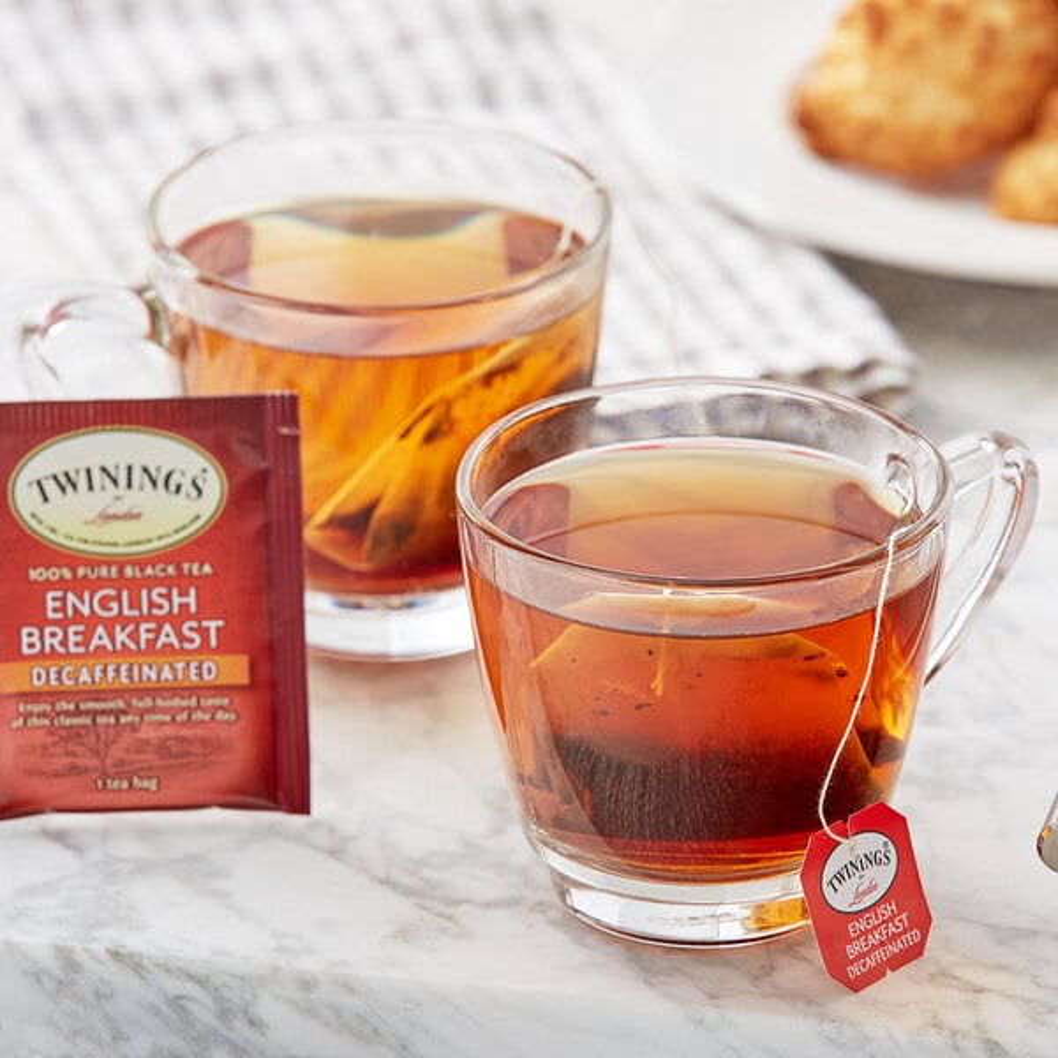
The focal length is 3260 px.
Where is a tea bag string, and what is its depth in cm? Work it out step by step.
Pixel: (863, 685)
Opposite edges: (824, 829), (905, 505)
Size in the image = sqrt((905 - 824)**2 + (829 - 505)**2) = 334 px
True size ~ 5.6 cm
Depth = focal length * true size / size in the image = 3260 * 5.6 / 334 = 54.7 cm
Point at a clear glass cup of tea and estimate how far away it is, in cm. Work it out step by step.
Pixel: (374, 332)
Opposite edges: (353, 120), (406, 655)
Size in the image = sqrt((406 - 353)**2 + (655 - 120)**2) = 538 px
True size ~ 10.8 cm
Depth = focal length * true size / size in the image = 3260 * 10.8 / 538 = 65.4 cm
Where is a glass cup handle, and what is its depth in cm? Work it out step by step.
Pixel: (986, 533)
Opposite edges: (928, 681), (1005, 434)
Size in the image = sqrt((1005 - 928)**2 + (681 - 434)**2) = 259 px
True size ~ 4.8 cm
Depth = focal length * true size / size in the image = 3260 * 4.8 / 259 = 60.4 cm
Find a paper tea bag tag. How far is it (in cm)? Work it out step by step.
Pixel: (866, 896)
Opposite edges: (863, 810), (868, 984)
Size in the image = sqrt((868 - 863)**2 + (984 - 810)**2) = 174 px
True size ~ 3.0 cm
Depth = focal length * true size / size in the image = 3260 * 3.0 / 174 = 56.2 cm
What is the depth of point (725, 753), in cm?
54.7
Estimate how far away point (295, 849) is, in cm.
60.5
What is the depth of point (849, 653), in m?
0.55
